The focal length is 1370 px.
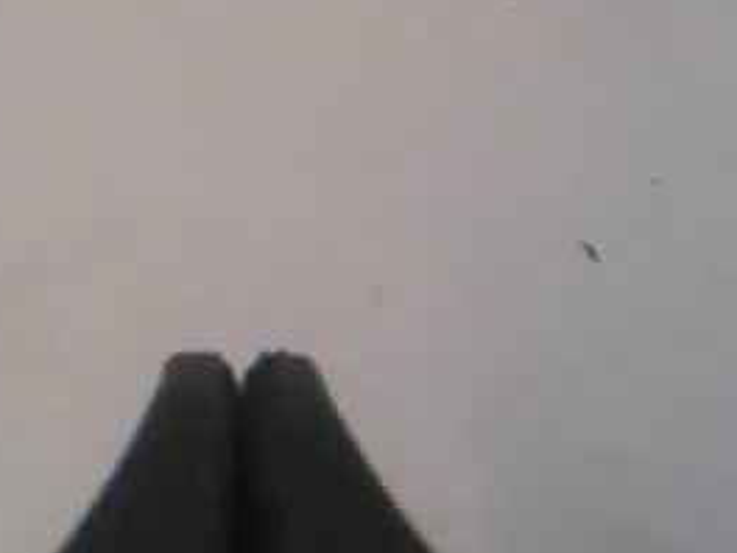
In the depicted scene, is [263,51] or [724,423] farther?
[263,51]

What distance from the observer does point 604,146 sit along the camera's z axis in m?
0.27

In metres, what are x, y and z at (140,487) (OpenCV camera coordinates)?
(-0.015, 0.014, 0.094)

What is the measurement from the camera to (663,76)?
0.913 ft

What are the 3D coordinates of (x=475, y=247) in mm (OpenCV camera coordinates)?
(20, -6, 257)

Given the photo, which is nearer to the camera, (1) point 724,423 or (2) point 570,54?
(1) point 724,423

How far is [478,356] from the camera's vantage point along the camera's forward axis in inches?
9.59

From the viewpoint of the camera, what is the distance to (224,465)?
9.7 cm

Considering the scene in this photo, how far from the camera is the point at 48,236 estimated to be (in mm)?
259

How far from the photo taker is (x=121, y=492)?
0.297 feet

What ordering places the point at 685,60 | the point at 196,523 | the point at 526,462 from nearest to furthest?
the point at 196,523, the point at 526,462, the point at 685,60

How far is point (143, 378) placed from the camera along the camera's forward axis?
0.24 metres

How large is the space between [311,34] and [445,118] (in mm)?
36

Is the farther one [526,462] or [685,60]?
[685,60]

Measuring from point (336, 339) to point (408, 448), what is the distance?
2.4 cm

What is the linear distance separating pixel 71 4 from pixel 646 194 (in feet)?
0.42

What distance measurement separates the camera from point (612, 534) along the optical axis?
0.743 feet

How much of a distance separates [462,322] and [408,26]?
0.07 m

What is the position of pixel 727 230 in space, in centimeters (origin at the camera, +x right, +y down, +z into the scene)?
(6.4, -0.9, 25.8)

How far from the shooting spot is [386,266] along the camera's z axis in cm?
25.4

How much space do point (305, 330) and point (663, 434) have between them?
0.201 ft

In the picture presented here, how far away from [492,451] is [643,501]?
2.4 centimetres

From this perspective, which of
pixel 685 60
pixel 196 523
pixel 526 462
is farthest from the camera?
pixel 685 60
